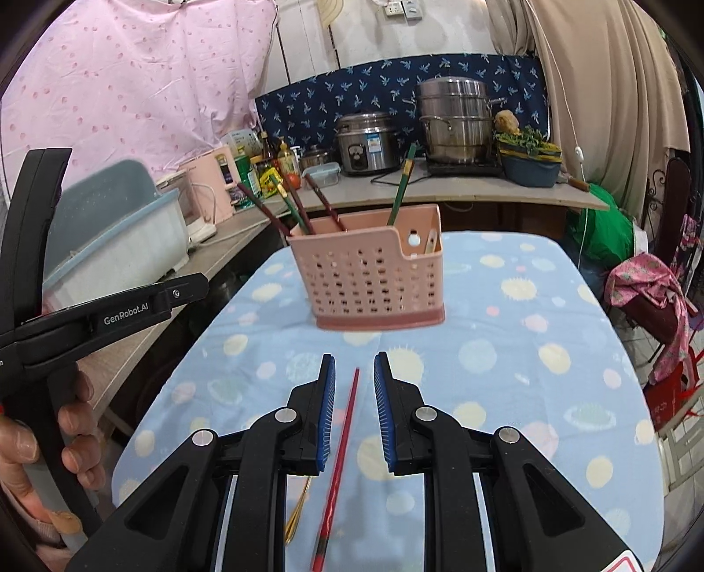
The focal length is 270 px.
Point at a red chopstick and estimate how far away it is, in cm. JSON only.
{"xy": [328, 515], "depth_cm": 18.3}
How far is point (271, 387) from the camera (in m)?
0.322
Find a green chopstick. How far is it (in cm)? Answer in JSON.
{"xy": [401, 187], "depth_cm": 30.2}
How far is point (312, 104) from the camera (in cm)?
109.1
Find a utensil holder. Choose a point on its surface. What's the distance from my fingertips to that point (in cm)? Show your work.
Where the fingertips would meet: pixel (356, 370), depth ≈ 12.9 cm
Utensil holder: pixel (370, 276), depth ≈ 32.4 cm
Ahead = object depth - fingertip depth = 32.4 - 12.9 = 19.5 cm
Right of the fingertips ≈ 1.8 cm
Down from the fingertips ≈ -5.9 cm
Distance = √(ahead² + right² + down²) = √(19.5² + 1.8² + (-5.9)²) = 20.5 cm
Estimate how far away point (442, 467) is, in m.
0.054
